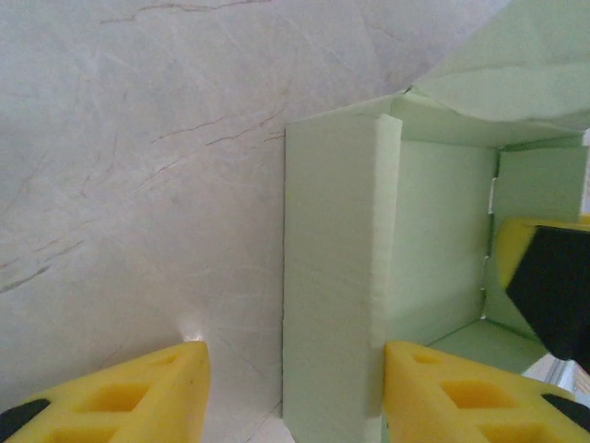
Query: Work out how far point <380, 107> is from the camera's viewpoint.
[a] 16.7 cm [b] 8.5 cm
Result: [b]
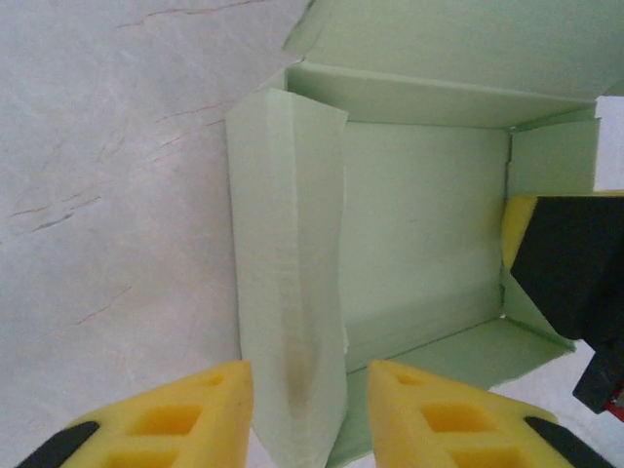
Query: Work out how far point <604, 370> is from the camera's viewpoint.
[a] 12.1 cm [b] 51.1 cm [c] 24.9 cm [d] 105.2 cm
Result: [a]
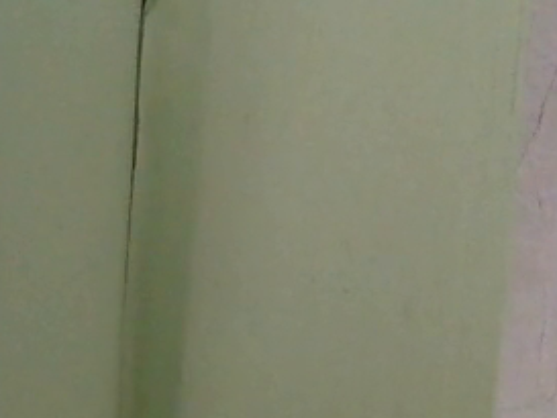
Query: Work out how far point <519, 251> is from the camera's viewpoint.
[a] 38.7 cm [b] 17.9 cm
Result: [b]
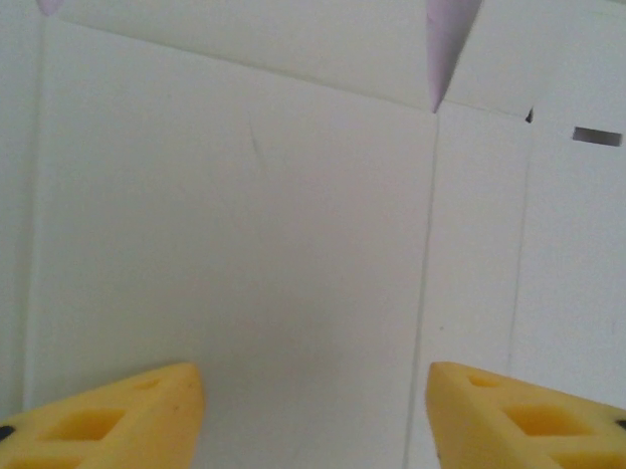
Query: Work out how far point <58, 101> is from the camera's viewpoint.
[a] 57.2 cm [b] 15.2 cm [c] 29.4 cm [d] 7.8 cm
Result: [d]
